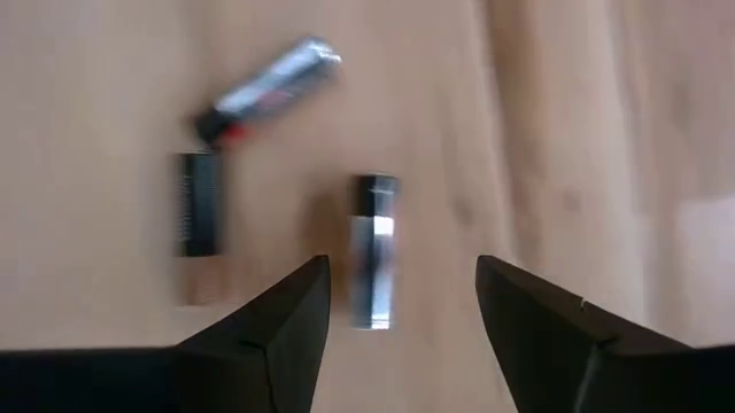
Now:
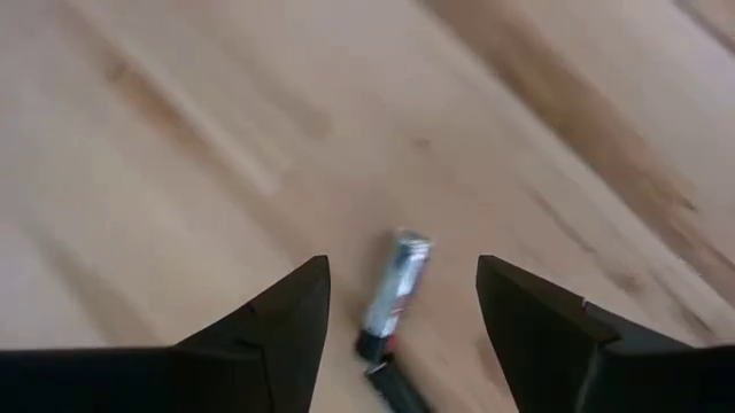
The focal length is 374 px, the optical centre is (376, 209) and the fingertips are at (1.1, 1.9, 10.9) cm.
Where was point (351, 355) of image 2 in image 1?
[180, 129]
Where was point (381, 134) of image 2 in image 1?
out of view
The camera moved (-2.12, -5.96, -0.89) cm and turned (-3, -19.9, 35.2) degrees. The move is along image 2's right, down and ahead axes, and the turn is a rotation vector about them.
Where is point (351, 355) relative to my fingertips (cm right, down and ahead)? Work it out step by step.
Same point in image 1: (180, 129)
Lens distortion: small
Without the rotation = (180, 129) rotated by (3, 19.9, -35.2) degrees = (304, 198)
Shift in y = 198 - 355 = -157 px
Pixels from centre = 198 - 209 = -11 px
Depth = (focal length * move down - pixels from centre * move ahead) / shift = (374 * (-5.96) - (-11) * (-0.89)) / (-157) = (-2229.04 - 9.79) / (-157) = -2238.83 / (-157) = 14.3 cm
Right of the camera = (x - centre x) * depth / focal length = (351 - 376) * 14.3 / 374 = -1.0 cm
Down from the camera = (y - centre y) * depth / focal length = (355 - 209) * 14.3 / 374 = 5.6 cm
Offset = (right, down, depth) - fingertips = (-1.0, 5.6, 14.3) - (1.1, 1.9, 10.9) = (-2.1, 3.7, 3.4) cm
Between the fingers? no
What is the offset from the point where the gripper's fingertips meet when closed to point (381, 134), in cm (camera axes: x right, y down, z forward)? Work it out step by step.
Same point in image 1: out of view, so can't triangulate
Depth: about 12.5 cm
Right of the camera = (x - centre x) * depth / focal length = (381 - 376) * 12.5 / 374 = 0.2 cm
Down from the camera = (y - centre y) * depth / focal length = (134 - 209) * 12.5 / 374 = -2.5 cm
Offset = (right, down, depth) - fingertips = (0.2, -2.5, 12.5) - (1.1, 1.9, 10.9) = (-0.9, -4.4, 1.6) cm
Between the fingers? no
